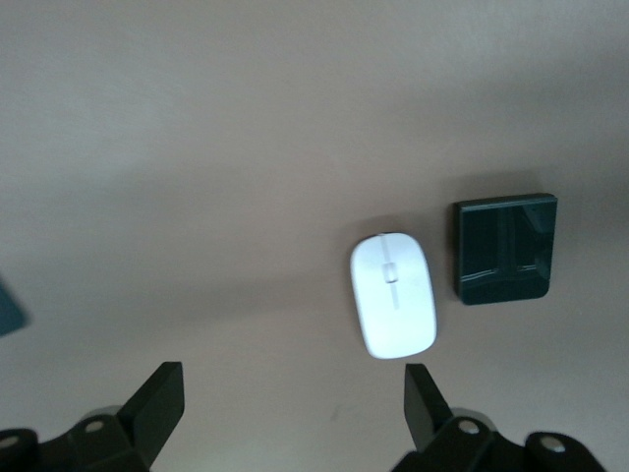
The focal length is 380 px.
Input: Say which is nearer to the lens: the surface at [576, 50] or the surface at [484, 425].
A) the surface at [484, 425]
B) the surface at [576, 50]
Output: A
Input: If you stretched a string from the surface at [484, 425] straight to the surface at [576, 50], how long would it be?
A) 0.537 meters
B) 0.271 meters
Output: B
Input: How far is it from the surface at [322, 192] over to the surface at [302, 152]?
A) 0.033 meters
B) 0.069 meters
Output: A
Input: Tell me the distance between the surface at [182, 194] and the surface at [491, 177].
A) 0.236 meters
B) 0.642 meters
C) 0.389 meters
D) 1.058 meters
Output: A
